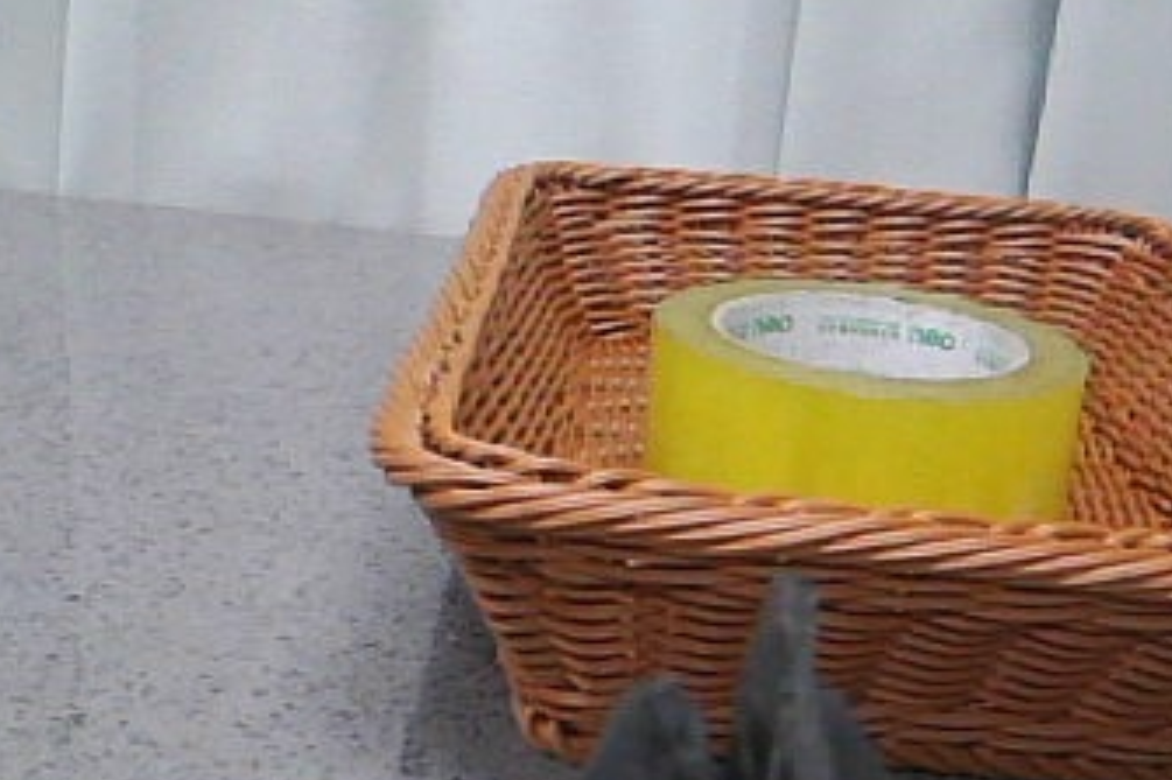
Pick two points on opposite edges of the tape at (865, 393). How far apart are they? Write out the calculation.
True span ≈ 10.3 cm
Opposite edges: (651, 369), (1075, 418)
Span in the image = sqrt((1075 - 651)^2 + (418 - 369)^2) = 427 px
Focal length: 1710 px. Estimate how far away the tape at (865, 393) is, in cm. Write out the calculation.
Distance from the camera = focal length * true span / span in the image = 1710 * 10.3 / 427 = 41.2 cm
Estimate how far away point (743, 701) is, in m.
0.111
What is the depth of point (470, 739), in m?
0.347
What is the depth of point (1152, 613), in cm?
30.8
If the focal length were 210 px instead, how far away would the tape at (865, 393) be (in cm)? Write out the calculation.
Distance from the camera = focal length * true span / span in the image = 210 * 10.3 / 427 = 5.1 cm
